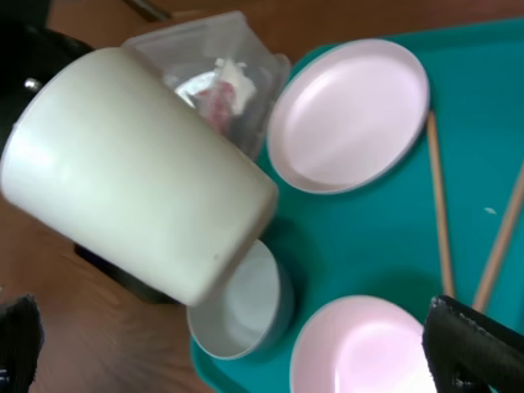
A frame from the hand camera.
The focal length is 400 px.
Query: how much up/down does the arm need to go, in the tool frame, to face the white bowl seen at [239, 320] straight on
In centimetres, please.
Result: 25.2 centimeters down.
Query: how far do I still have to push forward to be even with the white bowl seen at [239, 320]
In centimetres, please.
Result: Approximately 24.8 centimeters.
